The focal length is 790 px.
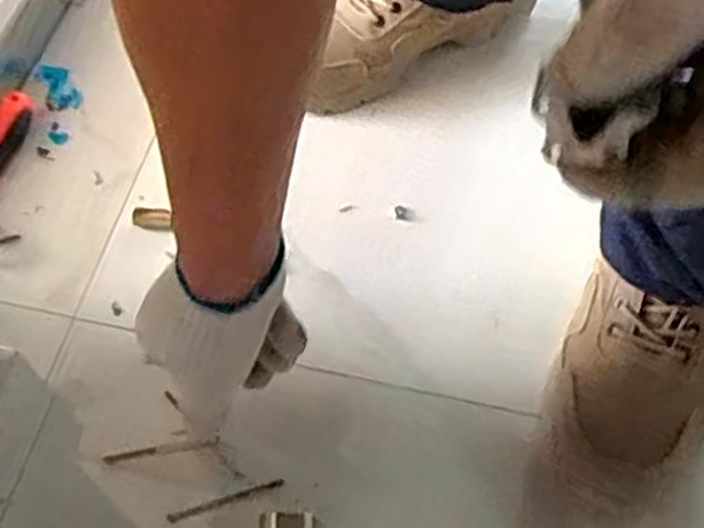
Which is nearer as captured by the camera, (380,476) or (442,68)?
(380,476)

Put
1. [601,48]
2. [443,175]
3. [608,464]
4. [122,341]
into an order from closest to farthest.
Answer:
[601,48] → [608,464] → [122,341] → [443,175]

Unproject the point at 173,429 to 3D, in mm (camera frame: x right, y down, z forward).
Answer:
(-126, 116, 554)

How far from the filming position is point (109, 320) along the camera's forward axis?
604mm

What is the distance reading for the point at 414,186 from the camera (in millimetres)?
665

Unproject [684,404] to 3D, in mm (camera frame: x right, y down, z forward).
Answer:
(218, 92, 524)

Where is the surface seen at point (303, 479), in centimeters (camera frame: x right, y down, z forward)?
(-3.4, 14.9, 55.0)

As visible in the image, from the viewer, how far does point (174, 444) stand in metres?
0.55

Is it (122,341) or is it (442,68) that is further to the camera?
(442,68)

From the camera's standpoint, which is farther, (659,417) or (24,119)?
(24,119)

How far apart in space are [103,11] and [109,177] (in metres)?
0.21

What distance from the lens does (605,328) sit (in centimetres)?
53.6

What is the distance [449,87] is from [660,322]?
288mm

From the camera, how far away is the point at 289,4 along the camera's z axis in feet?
0.99

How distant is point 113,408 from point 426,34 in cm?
41.4

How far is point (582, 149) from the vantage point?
242 mm

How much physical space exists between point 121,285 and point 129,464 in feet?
0.47

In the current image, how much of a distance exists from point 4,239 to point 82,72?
0.19 m

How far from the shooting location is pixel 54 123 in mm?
695

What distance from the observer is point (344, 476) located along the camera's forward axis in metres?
0.56

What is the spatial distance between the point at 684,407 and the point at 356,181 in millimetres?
301

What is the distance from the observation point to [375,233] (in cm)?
64.9

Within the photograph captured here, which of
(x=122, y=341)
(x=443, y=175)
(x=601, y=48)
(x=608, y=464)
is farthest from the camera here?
(x=443, y=175)
